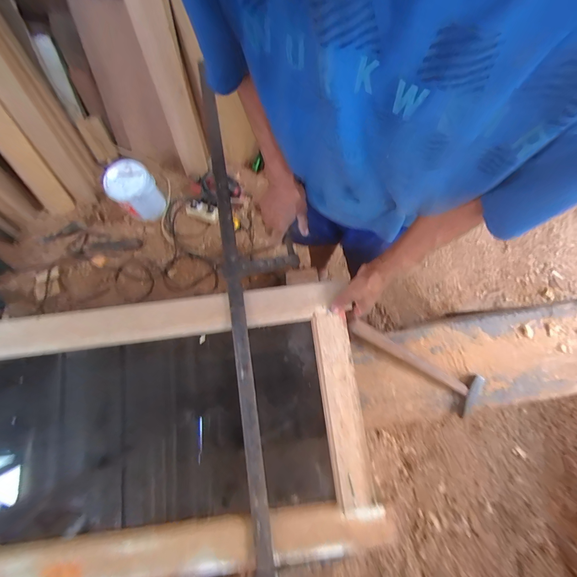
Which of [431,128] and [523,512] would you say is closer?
[431,128]

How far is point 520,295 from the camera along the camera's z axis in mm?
1286

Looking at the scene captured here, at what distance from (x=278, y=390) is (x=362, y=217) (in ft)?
1.283

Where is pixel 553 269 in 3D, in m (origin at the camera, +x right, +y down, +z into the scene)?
(1.243, -0.087, 1.318)

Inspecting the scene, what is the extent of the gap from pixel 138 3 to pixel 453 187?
1183 mm

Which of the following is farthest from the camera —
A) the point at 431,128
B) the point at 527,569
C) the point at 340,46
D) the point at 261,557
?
the point at 527,569

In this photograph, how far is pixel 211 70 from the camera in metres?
0.359

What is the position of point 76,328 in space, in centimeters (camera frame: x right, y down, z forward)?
(-41.0, 7.8, 54.4)

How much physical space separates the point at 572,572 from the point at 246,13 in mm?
1365

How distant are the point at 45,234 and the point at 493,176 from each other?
1.739 m

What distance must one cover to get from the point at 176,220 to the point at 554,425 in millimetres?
1709

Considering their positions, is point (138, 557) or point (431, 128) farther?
point (138, 557)

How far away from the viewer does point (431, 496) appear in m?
0.866

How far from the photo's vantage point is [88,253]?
1250mm

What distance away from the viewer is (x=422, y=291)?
126.2 cm

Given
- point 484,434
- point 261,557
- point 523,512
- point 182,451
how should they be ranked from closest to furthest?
point 261,557, point 182,451, point 523,512, point 484,434

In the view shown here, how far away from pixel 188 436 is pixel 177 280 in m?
0.844

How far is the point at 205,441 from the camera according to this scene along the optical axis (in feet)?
1.789

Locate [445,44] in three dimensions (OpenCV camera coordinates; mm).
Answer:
(109, -169, 195)

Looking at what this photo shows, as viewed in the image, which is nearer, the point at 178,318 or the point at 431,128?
the point at 431,128

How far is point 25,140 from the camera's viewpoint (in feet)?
4.752

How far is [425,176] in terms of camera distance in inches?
12.68

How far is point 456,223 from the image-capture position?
16.96 inches
